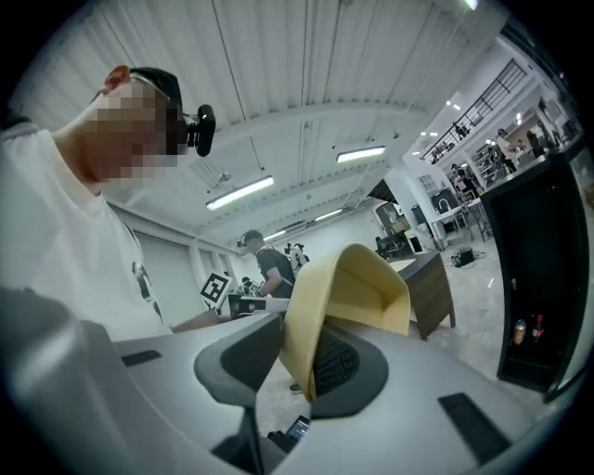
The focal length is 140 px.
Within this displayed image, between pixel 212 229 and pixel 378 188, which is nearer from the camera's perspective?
pixel 212 229

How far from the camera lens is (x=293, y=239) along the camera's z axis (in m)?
4.997

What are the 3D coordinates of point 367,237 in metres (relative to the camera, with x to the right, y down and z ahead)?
(2.693, -0.216, 4.867)

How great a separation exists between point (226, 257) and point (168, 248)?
6.836 ft

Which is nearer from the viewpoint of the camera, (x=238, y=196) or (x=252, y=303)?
(x=252, y=303)

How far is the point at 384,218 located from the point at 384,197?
80.3 cm

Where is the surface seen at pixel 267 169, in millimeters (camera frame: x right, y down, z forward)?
(-490, -1343, 2358)

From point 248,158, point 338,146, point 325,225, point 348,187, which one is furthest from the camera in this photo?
point 325,225

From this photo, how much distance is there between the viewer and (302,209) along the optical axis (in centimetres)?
456.7

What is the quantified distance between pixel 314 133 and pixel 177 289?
384.9 cm

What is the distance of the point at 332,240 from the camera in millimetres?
4920

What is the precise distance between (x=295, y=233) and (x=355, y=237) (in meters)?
2.184

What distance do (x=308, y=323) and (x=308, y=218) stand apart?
188.94 inches

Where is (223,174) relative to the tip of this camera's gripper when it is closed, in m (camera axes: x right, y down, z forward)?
(-0.946, -0.962, 1.540)

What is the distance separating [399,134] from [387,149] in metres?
0.982

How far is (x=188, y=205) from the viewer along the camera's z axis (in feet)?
7.368

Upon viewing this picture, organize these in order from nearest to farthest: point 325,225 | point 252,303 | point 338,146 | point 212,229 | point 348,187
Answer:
point 252,303
point 338,146
point 212,229
point 348,187
point 325,225

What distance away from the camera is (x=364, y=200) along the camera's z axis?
16.472 ft

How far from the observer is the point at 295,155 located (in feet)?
7.490

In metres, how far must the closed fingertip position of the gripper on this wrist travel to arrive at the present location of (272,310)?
0.173

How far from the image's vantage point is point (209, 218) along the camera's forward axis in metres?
2.945

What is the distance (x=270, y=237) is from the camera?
4.798 meters

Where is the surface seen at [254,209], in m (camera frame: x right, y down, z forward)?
(-0.942, -0.796, 3.192)

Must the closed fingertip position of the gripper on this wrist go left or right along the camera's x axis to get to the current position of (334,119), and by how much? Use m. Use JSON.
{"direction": "right", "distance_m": 0.640}

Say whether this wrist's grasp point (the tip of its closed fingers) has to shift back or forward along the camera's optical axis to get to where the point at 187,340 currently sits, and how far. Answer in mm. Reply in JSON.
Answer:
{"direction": "back", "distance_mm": 53}

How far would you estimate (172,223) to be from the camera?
2318mm

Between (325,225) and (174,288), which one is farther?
(325,225)
